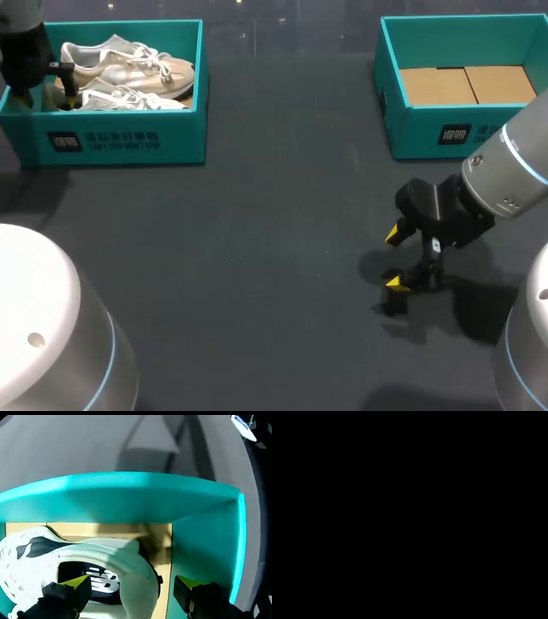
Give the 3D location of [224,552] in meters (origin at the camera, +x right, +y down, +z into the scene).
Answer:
(0.065, 0.024, 0.073)

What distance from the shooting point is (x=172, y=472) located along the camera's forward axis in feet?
0.679

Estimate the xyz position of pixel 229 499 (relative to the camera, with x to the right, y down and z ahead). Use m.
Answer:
(0.061, -0.013, 0.066)

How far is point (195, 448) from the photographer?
216 mm

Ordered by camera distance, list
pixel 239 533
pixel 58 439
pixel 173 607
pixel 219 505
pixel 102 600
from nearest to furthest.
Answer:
pixel 239 533 → pixel 219 505 → pixel 102 600 → pixel 173 607 → pixel 58 439

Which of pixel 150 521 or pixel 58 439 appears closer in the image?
pixel 150 521

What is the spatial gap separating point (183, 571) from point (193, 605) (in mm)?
88

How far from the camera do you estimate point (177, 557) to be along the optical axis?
167 millimetres

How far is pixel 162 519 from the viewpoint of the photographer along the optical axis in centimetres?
15.8

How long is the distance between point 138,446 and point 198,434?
6.02 inches

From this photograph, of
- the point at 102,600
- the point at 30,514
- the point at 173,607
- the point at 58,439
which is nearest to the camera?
the point at 30,514

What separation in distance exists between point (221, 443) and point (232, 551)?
304mm

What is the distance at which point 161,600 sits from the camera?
180 mm

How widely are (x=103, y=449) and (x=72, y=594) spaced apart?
225 millimetres

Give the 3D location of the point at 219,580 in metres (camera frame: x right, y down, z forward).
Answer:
(0.065, 0.047, 0.073)

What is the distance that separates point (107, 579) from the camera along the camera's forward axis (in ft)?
0.444

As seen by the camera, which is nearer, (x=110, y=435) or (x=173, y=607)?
(x=173, y=607)

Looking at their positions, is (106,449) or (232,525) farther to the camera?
(106,449)

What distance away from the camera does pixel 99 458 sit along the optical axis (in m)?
0.201

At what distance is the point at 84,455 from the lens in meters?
0.201

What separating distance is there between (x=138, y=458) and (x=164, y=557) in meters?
0.170

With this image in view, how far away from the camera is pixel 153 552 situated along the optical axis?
186 mm

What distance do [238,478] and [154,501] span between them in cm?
28.2
